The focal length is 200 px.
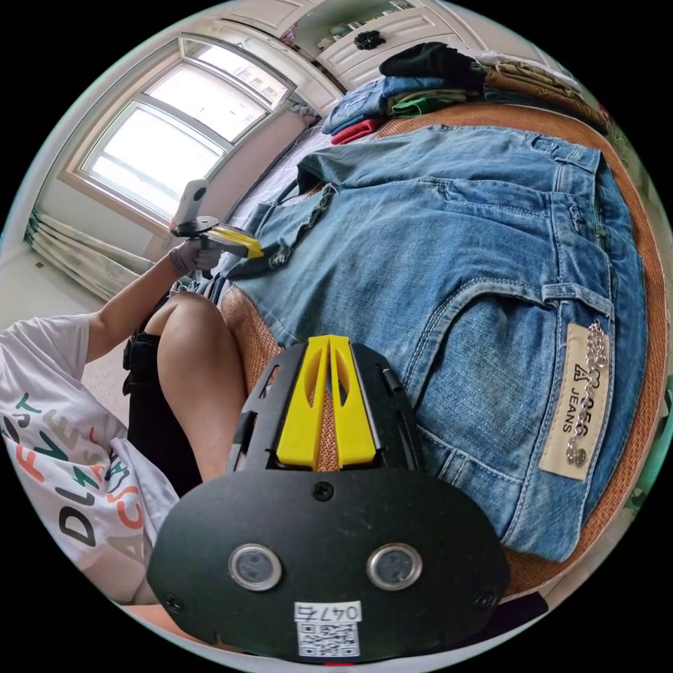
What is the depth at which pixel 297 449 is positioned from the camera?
6.1 centimetres

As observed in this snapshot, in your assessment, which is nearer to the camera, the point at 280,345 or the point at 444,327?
the point at 444,327

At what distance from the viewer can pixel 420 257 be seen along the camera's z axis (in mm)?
167

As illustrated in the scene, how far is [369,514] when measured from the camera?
0.039m

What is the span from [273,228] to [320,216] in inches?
7.43

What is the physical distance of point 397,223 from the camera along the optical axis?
19.7 cm

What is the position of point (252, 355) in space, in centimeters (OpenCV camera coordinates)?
(-13.4, 1.8, 28.6)

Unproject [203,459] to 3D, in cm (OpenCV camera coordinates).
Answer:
(-16.4, 13.9, 17.8)

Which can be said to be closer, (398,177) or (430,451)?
(430,451)

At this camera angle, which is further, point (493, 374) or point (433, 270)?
point (433, 270)

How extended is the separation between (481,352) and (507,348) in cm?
1.8

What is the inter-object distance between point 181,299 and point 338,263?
0.343 metres

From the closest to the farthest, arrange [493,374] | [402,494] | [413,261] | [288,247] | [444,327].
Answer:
1. [402,494]
2. [493,374]
3. [444,327]
4. [413,261]
5. [288,247]

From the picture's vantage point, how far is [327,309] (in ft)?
0.708

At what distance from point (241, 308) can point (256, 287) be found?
0.177ft

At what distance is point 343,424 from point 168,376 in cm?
30.9

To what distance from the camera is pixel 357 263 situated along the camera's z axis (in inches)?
8.34

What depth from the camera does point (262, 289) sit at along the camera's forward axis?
35.0 cm

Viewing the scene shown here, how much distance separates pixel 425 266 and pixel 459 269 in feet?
0.111

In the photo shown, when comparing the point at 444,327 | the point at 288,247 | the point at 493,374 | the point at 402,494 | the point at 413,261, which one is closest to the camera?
the point at 402,494

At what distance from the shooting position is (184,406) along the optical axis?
0.724ft

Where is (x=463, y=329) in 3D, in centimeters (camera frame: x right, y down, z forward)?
(8.6, -1.0, 12.1)

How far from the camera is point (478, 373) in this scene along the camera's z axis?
0.105m
